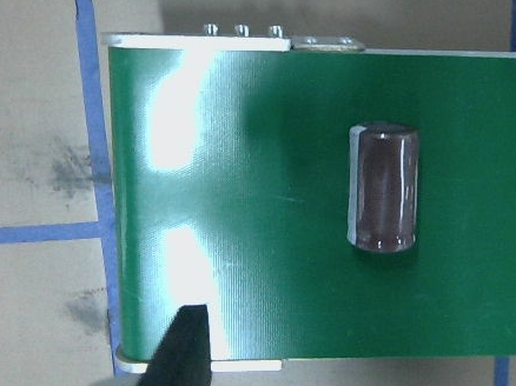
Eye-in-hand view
- wondering how long the capacitor is
Report lengths in mm.
- 59 mm
- The capacitor — how wide is it in reality? Report lengths in mm.
- 30 mm
- How far away does the capacitor sit from the point where this was shot? Report lengths in mm.
- 238 mm
